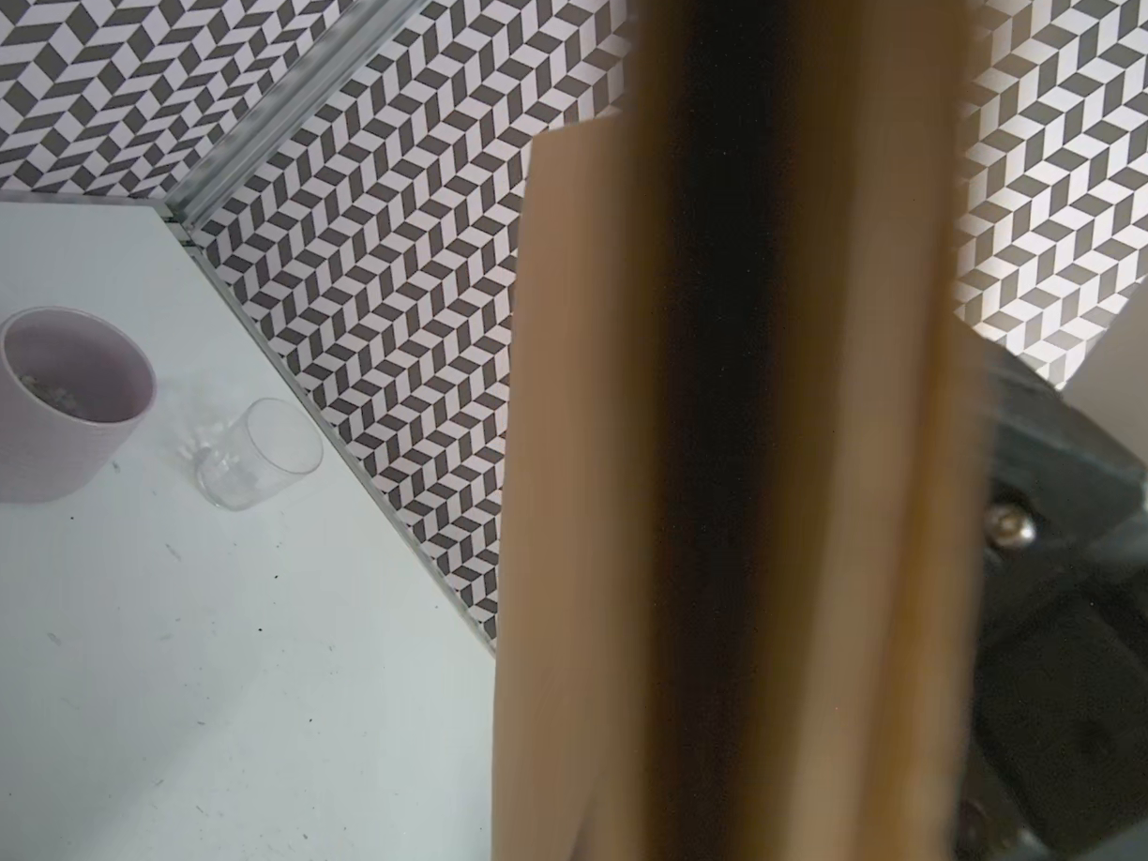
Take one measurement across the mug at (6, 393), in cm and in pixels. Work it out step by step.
Physical size: about 11.3 cm
Edge pixels: (0, 500), (11, 316)
Size in pixels = sqrt((11 - 0)^2 + (500 - 316)^2) = 184 px
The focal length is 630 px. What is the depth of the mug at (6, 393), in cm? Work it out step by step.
Distance from the camera = focal length * physical size / size in pixels = 630 * 11.3 / 184 = 38.7 cm
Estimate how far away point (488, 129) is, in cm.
66.9
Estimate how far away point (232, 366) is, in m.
0.640
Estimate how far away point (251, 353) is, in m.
0.665
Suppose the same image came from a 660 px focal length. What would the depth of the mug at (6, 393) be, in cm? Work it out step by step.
Distance from the camera = focal length * physical size / size in pixels = 660 * 11.3 / 184 = 40.5 cm
